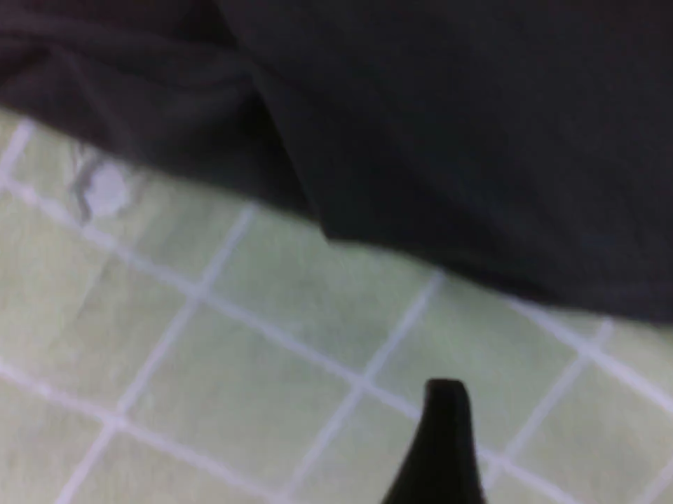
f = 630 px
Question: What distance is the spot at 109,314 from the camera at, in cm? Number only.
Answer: 16.1

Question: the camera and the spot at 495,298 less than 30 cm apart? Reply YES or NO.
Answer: YES

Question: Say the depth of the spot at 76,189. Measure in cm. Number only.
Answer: 15.1

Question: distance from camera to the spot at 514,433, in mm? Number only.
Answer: 181

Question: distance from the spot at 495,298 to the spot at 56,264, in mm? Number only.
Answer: 109

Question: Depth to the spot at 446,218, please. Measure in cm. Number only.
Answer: 16.1

